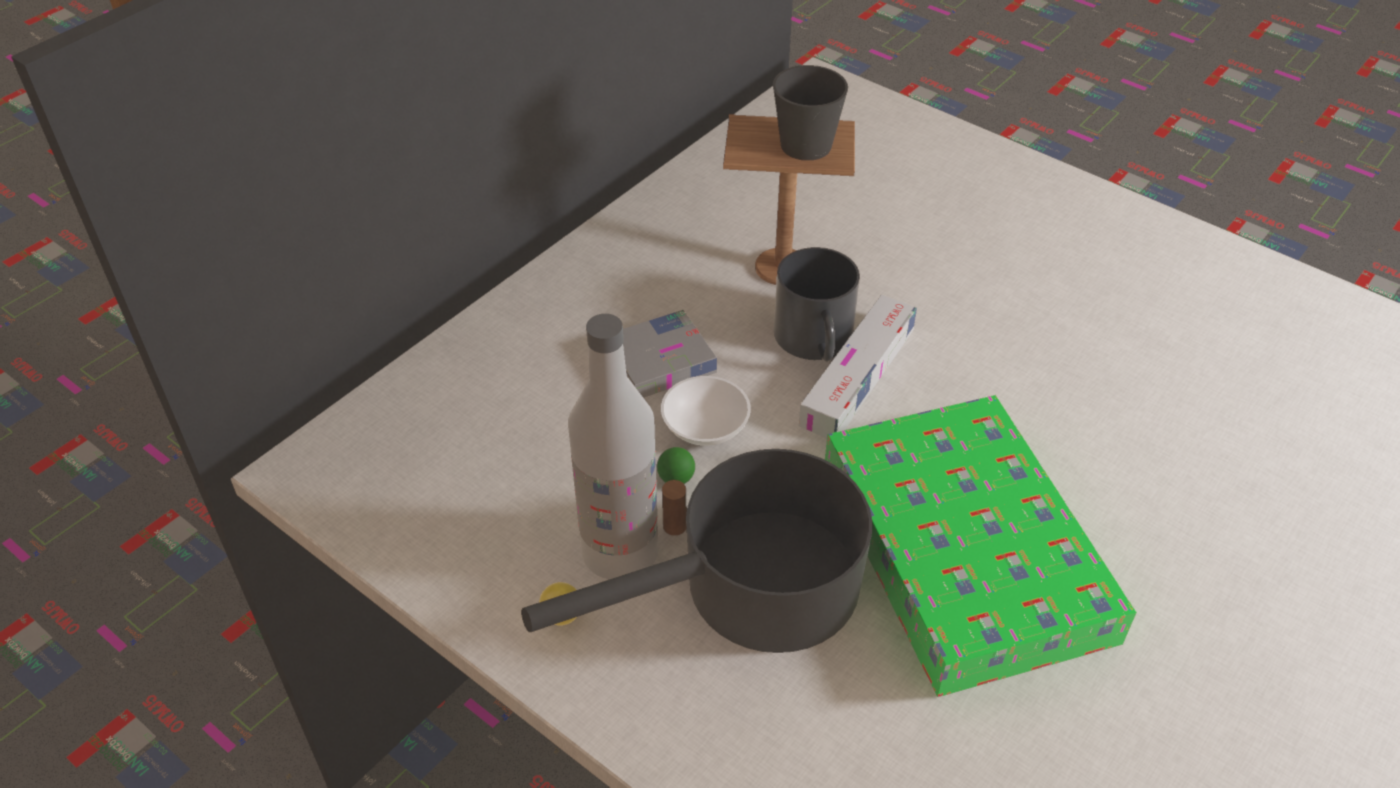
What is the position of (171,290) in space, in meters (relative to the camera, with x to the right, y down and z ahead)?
(-0.501, -0.098, 1.231)

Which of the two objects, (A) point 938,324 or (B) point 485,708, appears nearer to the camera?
(A) point 938,324

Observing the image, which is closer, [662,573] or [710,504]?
[662,573]

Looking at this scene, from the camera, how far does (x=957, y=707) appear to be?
1159 mm

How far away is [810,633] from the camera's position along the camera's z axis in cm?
118.2

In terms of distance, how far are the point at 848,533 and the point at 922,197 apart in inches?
22.90

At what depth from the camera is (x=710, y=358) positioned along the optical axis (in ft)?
4.688

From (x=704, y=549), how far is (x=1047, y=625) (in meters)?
0.331

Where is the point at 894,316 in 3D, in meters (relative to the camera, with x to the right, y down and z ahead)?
(0.219, -0.087, 1.461)

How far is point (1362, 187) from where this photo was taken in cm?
292.8

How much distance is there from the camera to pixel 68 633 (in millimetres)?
2103

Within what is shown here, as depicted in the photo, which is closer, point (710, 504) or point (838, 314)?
point (710, 504)

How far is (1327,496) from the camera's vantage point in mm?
1327

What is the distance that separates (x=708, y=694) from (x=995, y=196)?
81.6 centimetres

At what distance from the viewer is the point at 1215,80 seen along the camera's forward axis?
127.08 inches

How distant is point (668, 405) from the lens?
1385 millimetres

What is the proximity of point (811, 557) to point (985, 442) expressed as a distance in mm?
213

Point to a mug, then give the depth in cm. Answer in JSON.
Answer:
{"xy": [815, 318], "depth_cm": 141.7}
